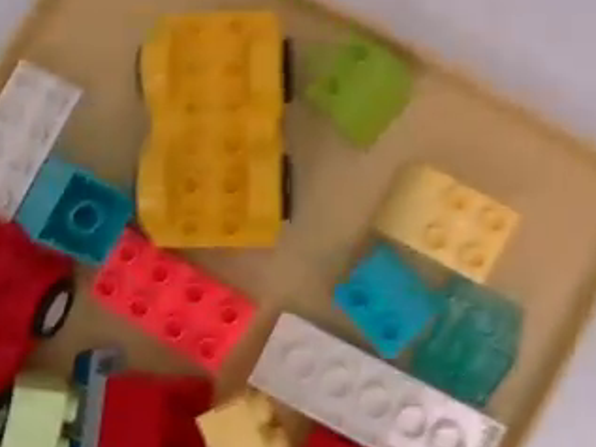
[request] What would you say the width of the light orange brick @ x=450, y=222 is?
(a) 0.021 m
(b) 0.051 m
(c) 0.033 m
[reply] (c) 0.033 m
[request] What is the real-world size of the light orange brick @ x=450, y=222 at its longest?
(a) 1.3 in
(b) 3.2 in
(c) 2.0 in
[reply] (c) 2.0 in
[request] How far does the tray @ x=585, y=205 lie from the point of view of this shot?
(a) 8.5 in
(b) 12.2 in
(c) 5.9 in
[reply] (b) 12.2 in
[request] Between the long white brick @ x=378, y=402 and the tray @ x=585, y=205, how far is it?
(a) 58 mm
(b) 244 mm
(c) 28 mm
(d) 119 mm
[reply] (d) 119 mm
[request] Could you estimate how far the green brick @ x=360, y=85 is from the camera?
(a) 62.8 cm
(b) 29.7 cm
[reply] (b) 29.7 cm
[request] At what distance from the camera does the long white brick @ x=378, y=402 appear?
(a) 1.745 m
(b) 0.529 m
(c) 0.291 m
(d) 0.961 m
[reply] (c) 0.291 m
